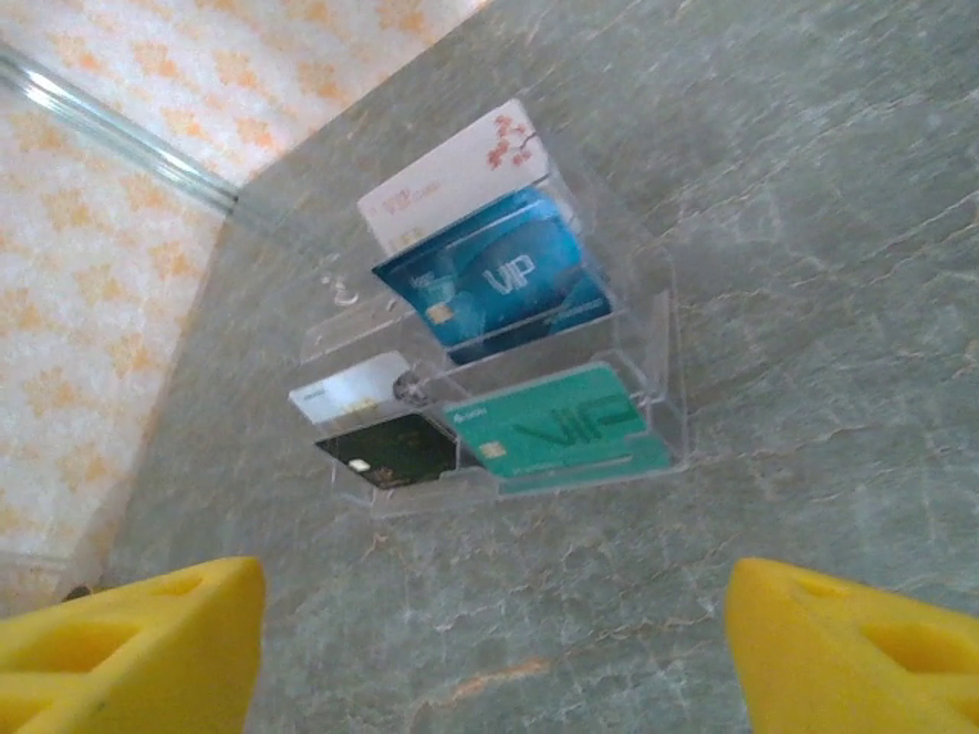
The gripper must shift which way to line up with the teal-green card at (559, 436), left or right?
right
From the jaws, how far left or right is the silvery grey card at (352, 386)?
left: 7.2 cm
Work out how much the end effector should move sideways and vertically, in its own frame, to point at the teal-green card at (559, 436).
right: 2.6 cm, then down: 6.5 cm
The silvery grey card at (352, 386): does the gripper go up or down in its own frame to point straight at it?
down
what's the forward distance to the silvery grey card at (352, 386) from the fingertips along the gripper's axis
19.6 cm
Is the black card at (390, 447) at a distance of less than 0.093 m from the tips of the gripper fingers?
no
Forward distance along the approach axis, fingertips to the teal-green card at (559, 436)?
14.2 cm
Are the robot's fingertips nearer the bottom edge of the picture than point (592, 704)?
no
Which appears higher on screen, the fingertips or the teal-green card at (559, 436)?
the teal-green card at (559, 436)
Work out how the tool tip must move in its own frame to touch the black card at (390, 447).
left: 5.4 cm, then down: 10.1 cm, then forward: 18.8 cm
